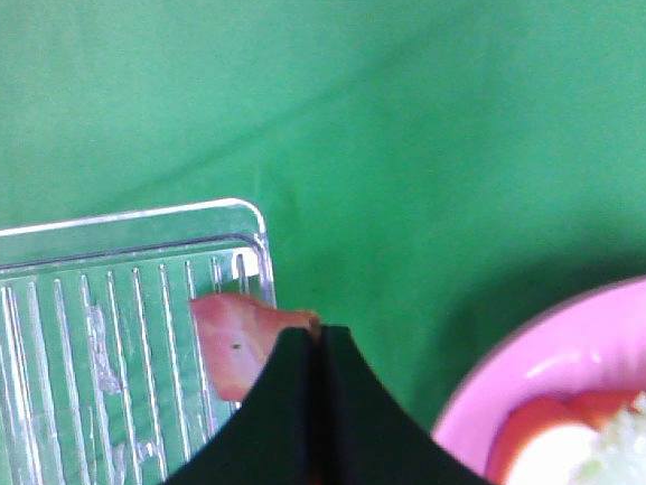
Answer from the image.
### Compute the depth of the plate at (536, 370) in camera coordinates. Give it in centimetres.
21.7 centimeters

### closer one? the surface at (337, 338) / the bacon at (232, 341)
the surface at (337, 338)

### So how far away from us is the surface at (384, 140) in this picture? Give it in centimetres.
21.9 centimeters

